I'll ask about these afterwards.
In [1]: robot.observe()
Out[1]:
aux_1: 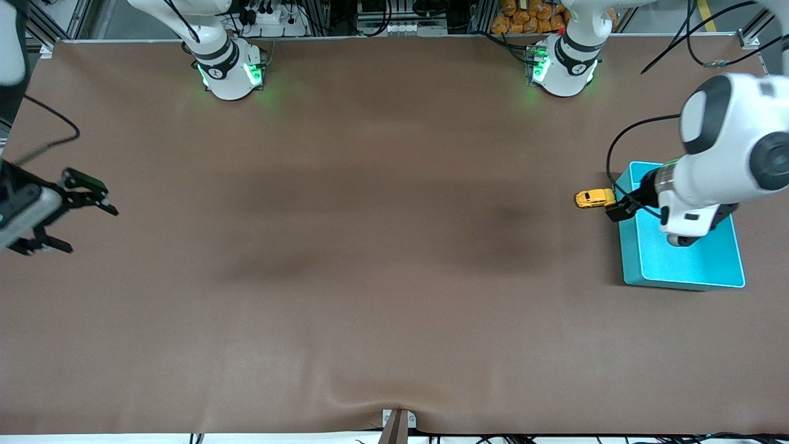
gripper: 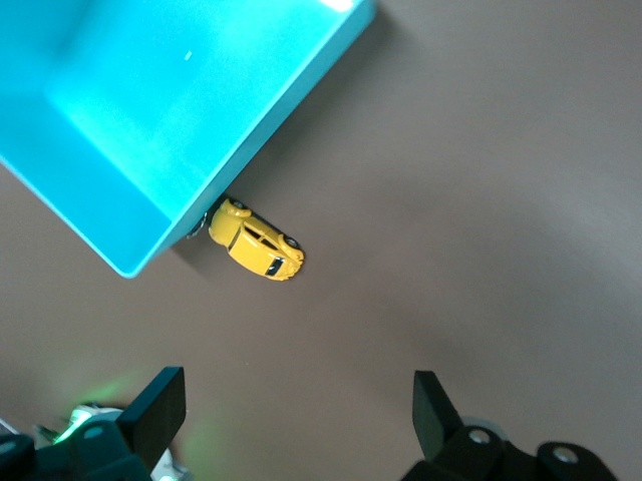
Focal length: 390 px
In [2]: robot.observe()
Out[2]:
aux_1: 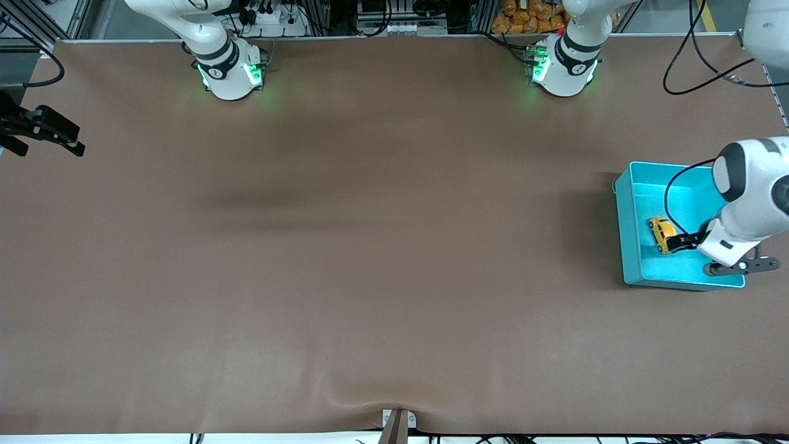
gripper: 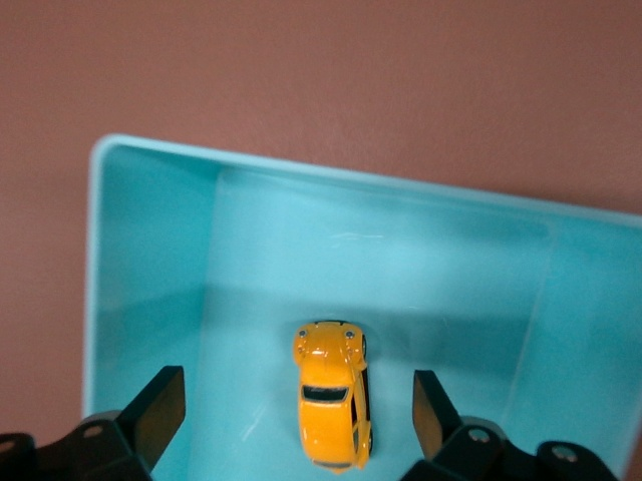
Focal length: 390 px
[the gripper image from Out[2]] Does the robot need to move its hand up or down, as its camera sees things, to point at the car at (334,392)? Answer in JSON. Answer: {"answer": "down"}
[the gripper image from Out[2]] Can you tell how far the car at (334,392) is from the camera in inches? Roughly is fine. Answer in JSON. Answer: {"answer_in": 9}
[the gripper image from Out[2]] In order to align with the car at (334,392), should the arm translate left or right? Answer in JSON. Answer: {"answer": "right"}
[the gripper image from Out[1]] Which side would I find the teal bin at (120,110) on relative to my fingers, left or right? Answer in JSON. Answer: {"answer": "left"}
